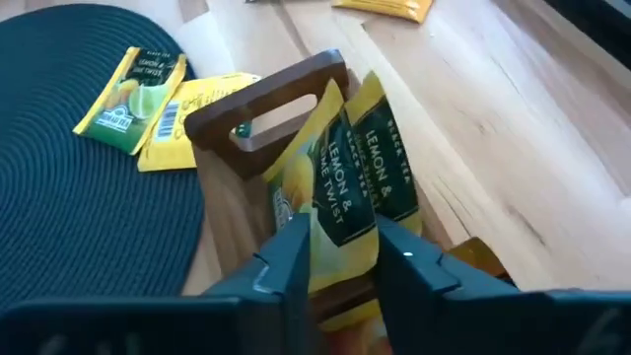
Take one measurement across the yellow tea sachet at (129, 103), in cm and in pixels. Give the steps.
Actual span ≈ 7.6 cm
Endpoints: (104, 142), (163, 53)
Span in the image = √((163 − 104)² + (142 − 53)²) = 107 px
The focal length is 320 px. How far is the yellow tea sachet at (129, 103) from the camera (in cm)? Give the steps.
Distance from the camera = focal length × actual span ÷ span in the image = 320 × 7.6 ÷ 107 = 22.7 cm
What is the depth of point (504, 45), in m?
0.182
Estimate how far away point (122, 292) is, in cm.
17.2
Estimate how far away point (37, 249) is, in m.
0.194
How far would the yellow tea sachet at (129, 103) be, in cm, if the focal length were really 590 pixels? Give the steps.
Distance from the camera = focal length × actual span ÷ span in the image = 590 × 7.6 ÷ 107 = 41.9 cm
